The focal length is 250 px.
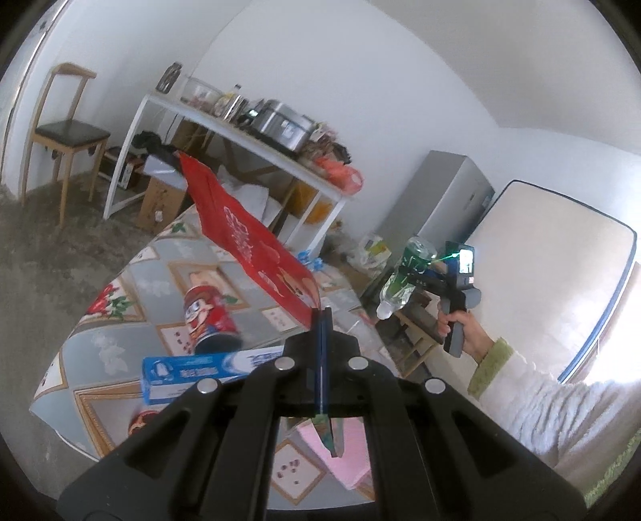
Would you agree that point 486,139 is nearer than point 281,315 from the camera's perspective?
No

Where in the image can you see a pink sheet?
(348,453)

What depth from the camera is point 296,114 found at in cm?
98.5

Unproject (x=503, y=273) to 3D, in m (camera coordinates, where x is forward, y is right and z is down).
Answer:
(1.515, 1.393, 0.143)

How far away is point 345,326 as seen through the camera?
0.581 m

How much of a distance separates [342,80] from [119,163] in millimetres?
2042

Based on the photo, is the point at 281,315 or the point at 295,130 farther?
the point at 295,130

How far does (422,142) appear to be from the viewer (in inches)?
90.39

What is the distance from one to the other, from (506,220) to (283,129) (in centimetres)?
194.9

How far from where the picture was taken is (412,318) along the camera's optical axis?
3.991 feet

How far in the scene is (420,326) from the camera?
1190mm

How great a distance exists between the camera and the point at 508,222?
168.0cm

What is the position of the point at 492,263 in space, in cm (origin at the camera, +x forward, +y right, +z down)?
(164.7, 137.8, 6.3)

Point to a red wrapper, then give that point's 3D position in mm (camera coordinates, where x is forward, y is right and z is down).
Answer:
(257, 249), at (147, -40, -4)

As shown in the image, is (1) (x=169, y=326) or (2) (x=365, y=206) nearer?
(1) (x=169, y=326)

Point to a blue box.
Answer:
(200, 373)

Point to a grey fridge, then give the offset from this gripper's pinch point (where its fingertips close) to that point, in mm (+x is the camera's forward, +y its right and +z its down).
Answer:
[437,213], offset (1846, 1011, -406)

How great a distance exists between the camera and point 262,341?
0.377 metres

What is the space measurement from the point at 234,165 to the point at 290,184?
490 mm

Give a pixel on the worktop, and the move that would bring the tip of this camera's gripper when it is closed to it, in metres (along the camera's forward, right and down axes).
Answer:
(120,321), offset (0.092, -0.251, 0.048)

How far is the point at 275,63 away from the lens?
178.6 cm

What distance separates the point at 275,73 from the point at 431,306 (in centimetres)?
257.7
